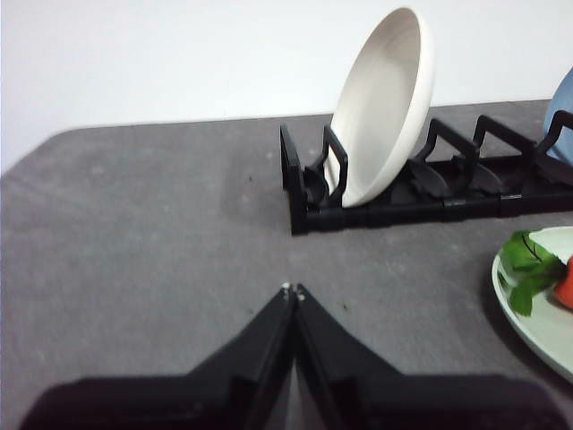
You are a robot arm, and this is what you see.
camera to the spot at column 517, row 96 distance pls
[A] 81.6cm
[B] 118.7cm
[A] 81.6cm
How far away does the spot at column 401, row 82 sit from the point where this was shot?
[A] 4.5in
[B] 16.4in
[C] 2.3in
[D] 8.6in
[B] 16.4in
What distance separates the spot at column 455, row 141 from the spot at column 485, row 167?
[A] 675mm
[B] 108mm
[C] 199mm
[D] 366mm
[B] 108mm
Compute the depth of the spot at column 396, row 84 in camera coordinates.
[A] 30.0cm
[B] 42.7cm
[B] 42.7cm
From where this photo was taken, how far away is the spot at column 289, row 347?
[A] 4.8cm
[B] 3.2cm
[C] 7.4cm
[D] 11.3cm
[D] 11.3cm
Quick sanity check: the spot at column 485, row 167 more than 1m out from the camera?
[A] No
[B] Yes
[A] No
